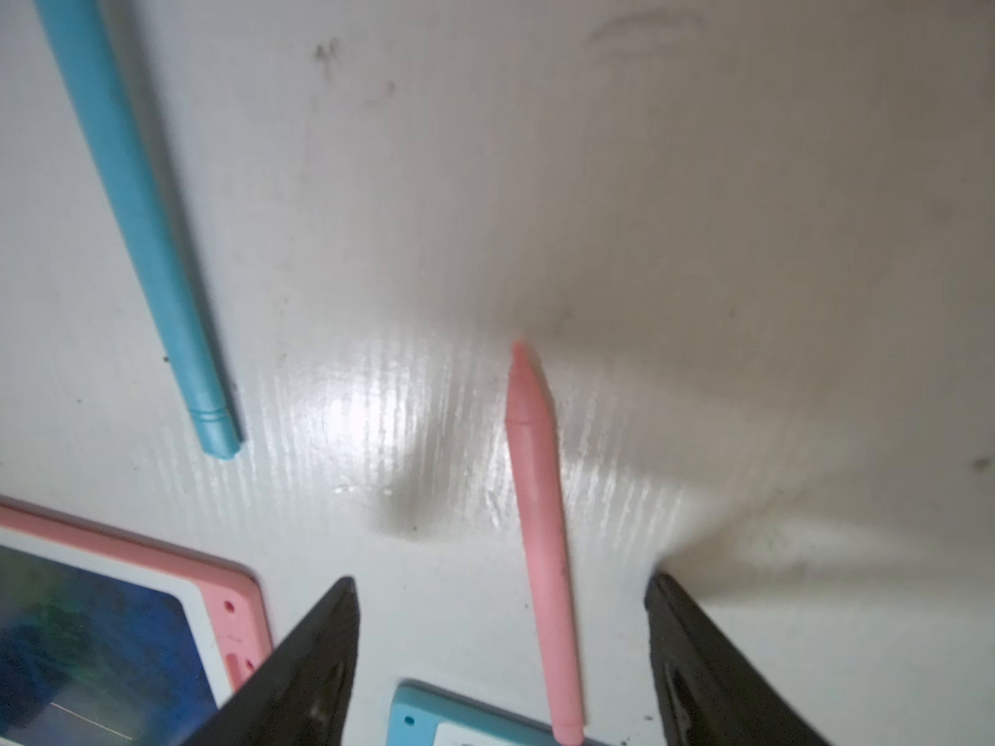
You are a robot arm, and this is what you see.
> whats the distance to the pink stylus at (x=527, y=413) from the gripper fingers
Around 45 mm
> whats the distance to the blue stylus at (x=84, y=66) from the gripper fingers
Around 117 mm
> whats the distance to the tablet at (x=71, y=635) from the gripper fingers
Around 167 mm
